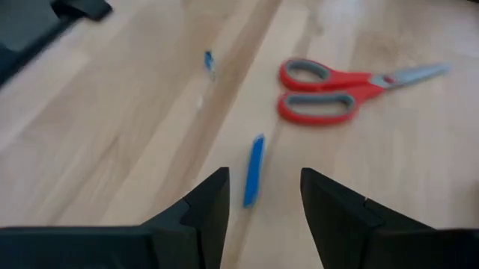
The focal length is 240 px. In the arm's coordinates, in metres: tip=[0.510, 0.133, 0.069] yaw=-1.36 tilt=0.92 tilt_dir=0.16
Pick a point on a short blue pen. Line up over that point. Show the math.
Short blue pen: at (254, 171)
Spot straight below the gripper: (250, 213)
Error right in the picture ≈ 0.003 m
Error up in the picture ≈ 0.028 m
Picture right, in the arm's axes = (cos(yaw), sin(yaw)) = (cos(-1.36), sin(-1.36)) = (0.209, -0.978)
Picture up, in the arm's axes = (-sin(yaw), cos(yaw)) = (0.978, 0.209)
Move = error right × picture right + error up × picture up = 0.003 × (0.209, -0.978) + 0.028 × (0.978, 0.209) = (0.028, 0.003) m
New position = tip + move = (0.510, 0.133) + (0.028, 0.003) = (0.538, 0.136) m
Length of the move = √(0.028² + 0.003²) = 0.028 m
Lined up to begin with (within 0.02 m)? 0.028 ≥ 0.02, so no
